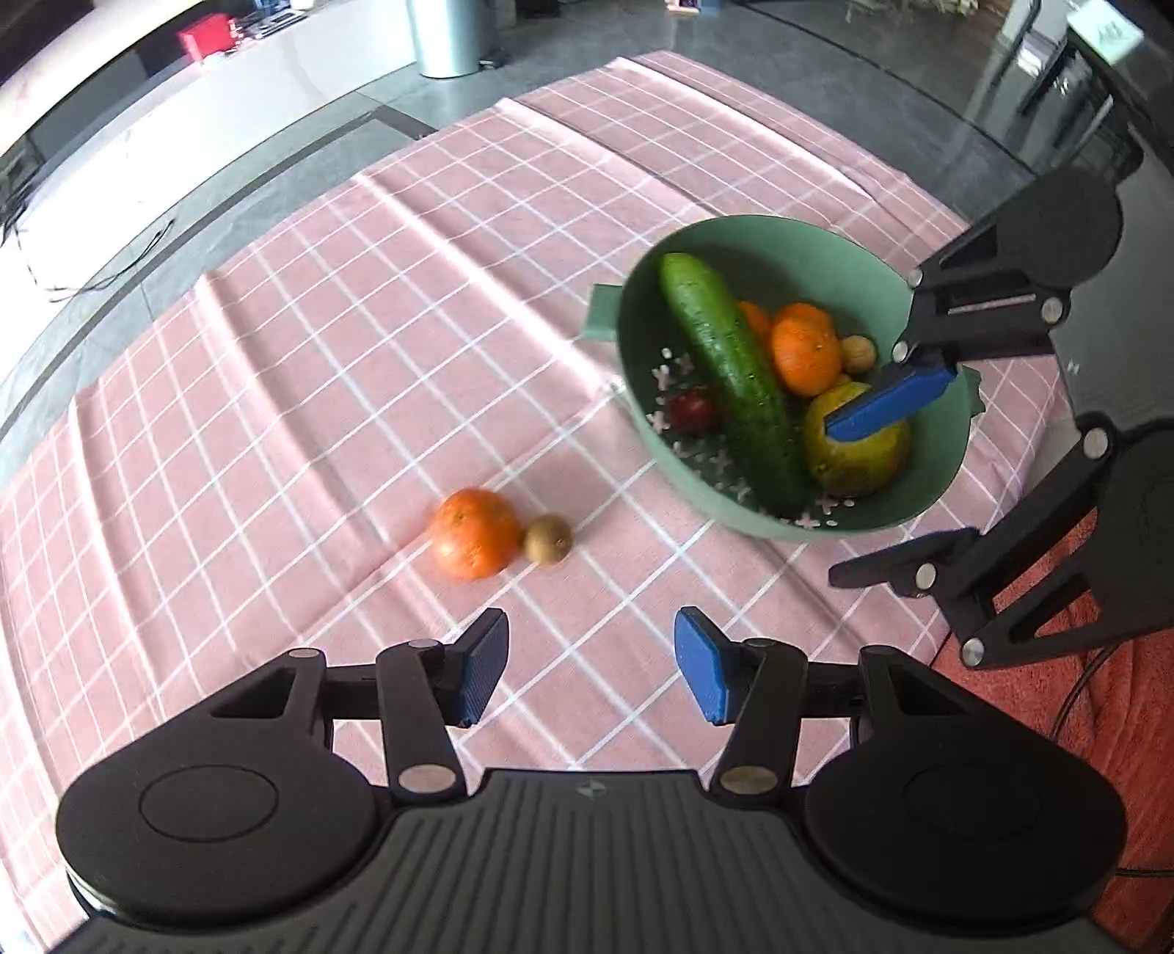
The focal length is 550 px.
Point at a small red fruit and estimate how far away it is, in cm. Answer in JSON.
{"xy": [693, 409], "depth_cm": 29.8}
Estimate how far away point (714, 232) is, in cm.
28.4
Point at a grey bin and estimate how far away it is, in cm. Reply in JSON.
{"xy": [450, 36], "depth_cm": 106.8}
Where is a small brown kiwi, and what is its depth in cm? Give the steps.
Pixel: (547, 539)
Opposite edges: (523, 545), (573, 535)
Span in pixels = √((573 - 523)² + (545 - 535)²) = 51 px
Actual span ≈ 2.6 cm
Distance from the camera = focal length · actual span / span in pixels = 550 · 2.6 / 51 = 28.0 cm
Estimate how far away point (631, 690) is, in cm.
26.5
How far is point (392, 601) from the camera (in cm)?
27.9
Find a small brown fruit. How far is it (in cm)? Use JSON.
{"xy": [858, 353], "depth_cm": 30.0}
